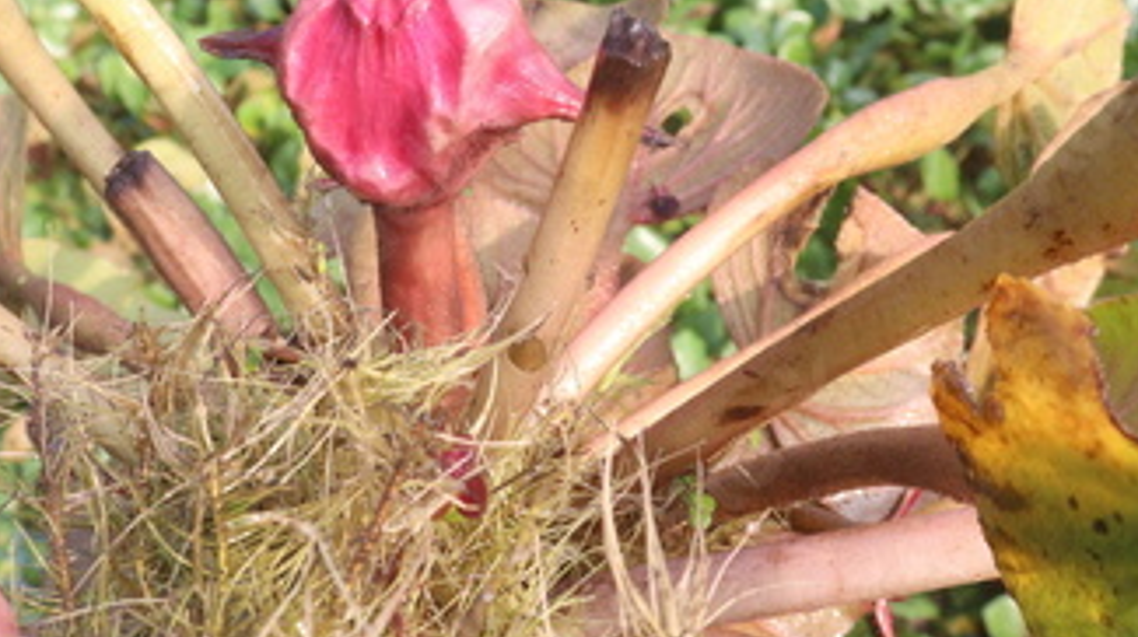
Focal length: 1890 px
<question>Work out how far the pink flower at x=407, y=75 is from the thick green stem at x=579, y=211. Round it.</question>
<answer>Roughly 1 inch.</answer>
